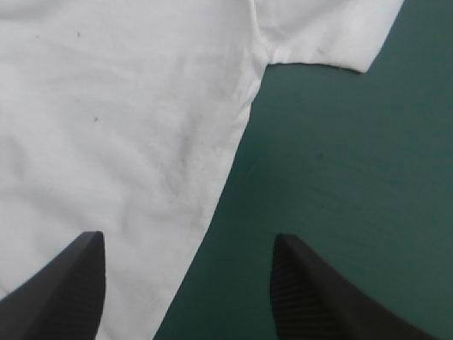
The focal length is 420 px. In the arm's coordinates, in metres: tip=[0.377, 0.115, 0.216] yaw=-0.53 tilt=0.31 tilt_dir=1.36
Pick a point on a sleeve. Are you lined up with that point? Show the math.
Sleeve: pixel (328, 15)
Spot straight below the gripper: (207, 191)
Gap right in the image ≈ 0.067 m
Gap up in the image ≈ 0.105 m
Image right, in the arm's axes = (cos(yaw), sin(yaw)) = (cos(-0.53), sin(-0.53)) = (0.863, -0.506)
Image up, in the arm's axes = (-sin(yaw), cos(yaw)) = (0.506, 0.863)
Move = gap right · image right + gap up · image up = 0.067 · (0.863, -0.506) + 0.105 · (0.506, 0.863) = (0.111, 0.057) m
New position = tip + move = (0.377, 0.115) + (0.111, 0.057) = (0.488, 0.172) m
Length of the move = √(0.111² + 0.057²) = 0.125 m
Lined up (within 0.02 m)? 0.125 ≥ 0.02, so no
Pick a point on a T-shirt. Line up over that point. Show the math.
T-shirt: pixel (82, 94)
Spot straight below the gripper: (207, 191)
Gap right in the image ≈ -0.077 m
Gap up in the image ≈ 0.057 m
Image right, in the arm's axes = (cos(yaw), sin(yaw)) = (cos(-0.53), sin(-0.53)) = (0.863, -0.506)
Image up, in the arm's axes = (-sin(yaw), cos(yaw)) = (0.506, 0.863)
Move = gap right · image right + gap up · image up = -0.077 · (0.863, -0.506) + 0.057 · (0.506, 0.863) = (-0.038, 0.088) m
New position = tip + move = (0.377, 0.115) + (-0.038, 0.088) = (0.339, 0.203) m
Length of the move = √((-0.038)² + 0.088²) = 0.096 m
Lined up before moving (within 0.02 m)? 0.096 ≥ 0.02, so no
